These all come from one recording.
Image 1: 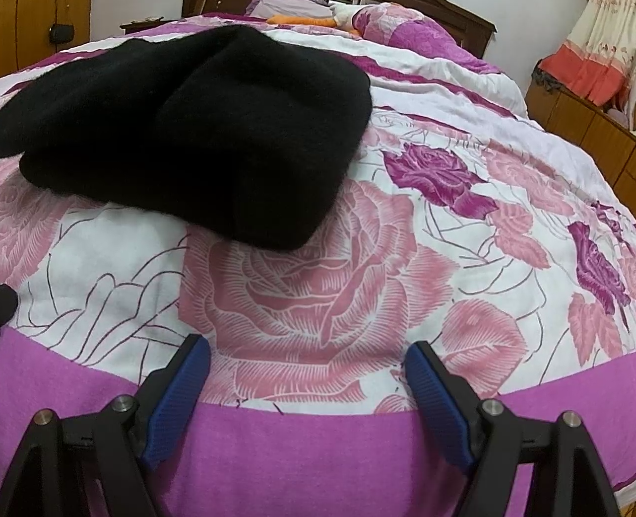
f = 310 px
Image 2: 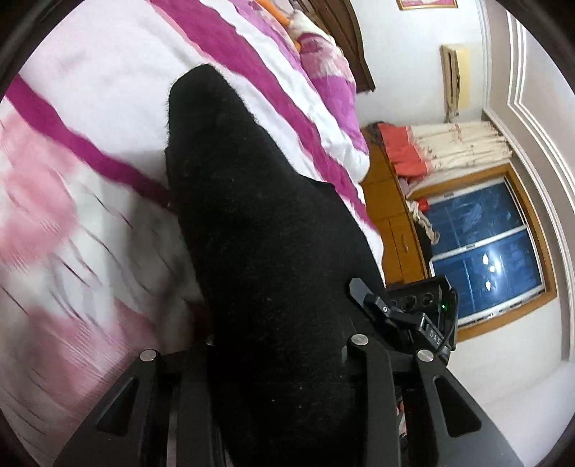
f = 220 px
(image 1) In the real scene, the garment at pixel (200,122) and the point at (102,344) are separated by 10.8cm, point to point.
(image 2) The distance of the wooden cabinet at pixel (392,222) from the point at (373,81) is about 142.7cm.
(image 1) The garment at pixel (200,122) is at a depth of 11.0cm.
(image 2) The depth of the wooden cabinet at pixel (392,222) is 177.8cm.
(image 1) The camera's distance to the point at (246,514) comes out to 7.4cm.
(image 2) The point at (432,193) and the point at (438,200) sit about 13.3cm from each other.
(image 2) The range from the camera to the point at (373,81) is 161.3cm.
